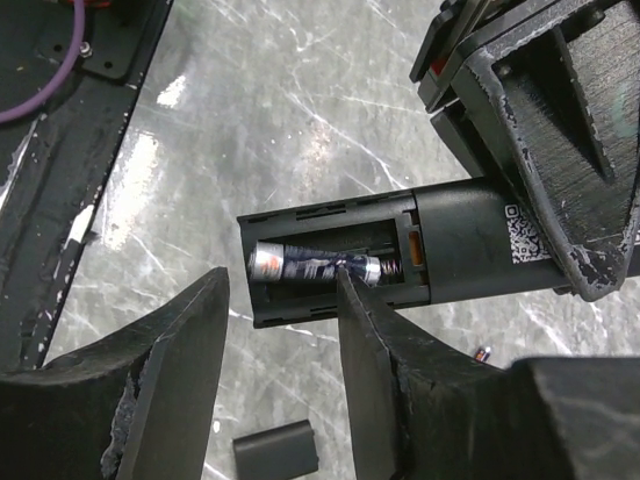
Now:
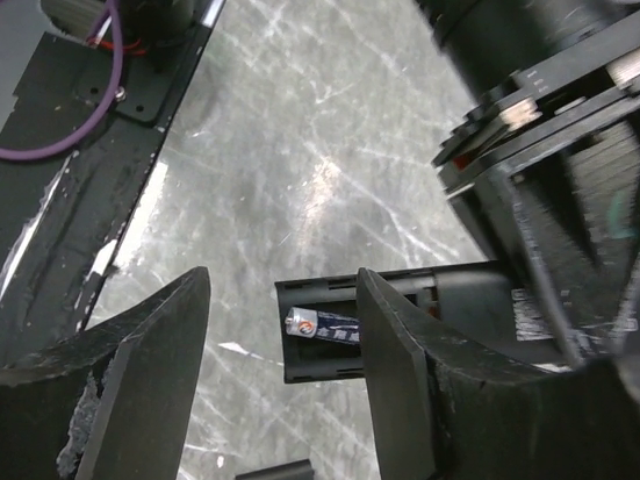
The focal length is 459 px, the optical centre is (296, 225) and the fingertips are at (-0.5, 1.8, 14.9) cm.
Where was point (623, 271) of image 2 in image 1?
[631, 174]
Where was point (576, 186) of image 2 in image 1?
[574, 73]
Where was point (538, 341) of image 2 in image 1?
[536, 262]
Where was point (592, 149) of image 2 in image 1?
[591, 33]
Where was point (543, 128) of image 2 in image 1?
[531, 3]
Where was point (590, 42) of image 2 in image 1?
out of view
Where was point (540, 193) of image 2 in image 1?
[531, 89]
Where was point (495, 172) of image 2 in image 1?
[477, 59]
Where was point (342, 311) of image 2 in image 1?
[312, 244]
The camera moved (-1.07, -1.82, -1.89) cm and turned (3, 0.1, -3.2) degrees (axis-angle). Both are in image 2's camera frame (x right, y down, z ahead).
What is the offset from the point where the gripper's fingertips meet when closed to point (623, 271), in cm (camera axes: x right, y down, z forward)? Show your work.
Same point in image 1: (631, 174)
Lens distortion: small
Corrected for the turn = (631, 174) rotated by (-3, -0.1, 3.2) degrees = (630, 217)
Disparity in y = 217 − 271 = -54 px
Pixels from centre = 217 − 225 = -8 px
Depth = (focal length × move down − pixels from centre × move ahead) ÷ disparity = (459 × (-1.82) − (-8) × (-1.89)) ÷ (-54) = (-835.38 − 15.12) ÷ (-54) = -850.5 ÷ (-54) = 15.8 cm
Right of the camera = (x − centre x) × depth ÷ focal length = (623 − 296) × 15.8 ÷ 459 = 11.3 cm
Down from the camera = (y − centre y) × depth ÷ focal length = (271 − 225) × 15.8 ÷ 459 = 1.6 cm
Offset = (right, down, depth) − fingertips = (11.3, 1.6, 15.8) − (-0.5, 1.8, 14.9) = (11.8, -0.2, 0.9) cm
Would closing now pinch that exact spot? no
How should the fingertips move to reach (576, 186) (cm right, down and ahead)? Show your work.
Same point in image 1: (574, 73)
Lens distortion: small
Corrected for the turn = (574, 73) rotated by (-3, -0.1, 3.2) degrees = (576, 115)
Disparity in y = 115 − 186 = -71 px
Pixels from centre = 115 − 225 = -110 px
Depth = (focal length × move down − pixels from centre × move ahead) ÷ disparity = (459 × (-1.82) − (-110) × (-1.89)) ÷ (-71) = (-835.38 − 207.9) ÷ (-71) = -1043.28 ÷ (-71) = 14.7 cm
Right of the camera = (x − centre x) × depth ÷ focal length = (576 − 296) × 14.7 ÷ 459 = 9.0 cm
Down from the camera = (y − centre y) × depth ÷ focal length = (186 − 225) × 14.7 ÷ 459 = -1.2 cm
Offset = (right, down, depth) − fingertips = (9.0, -1.2, 14.7) − (-0.5, 1.8, 14.9) = (9.5, -3.0, -0.2) cm
Would closing now pinch that exact spot? no
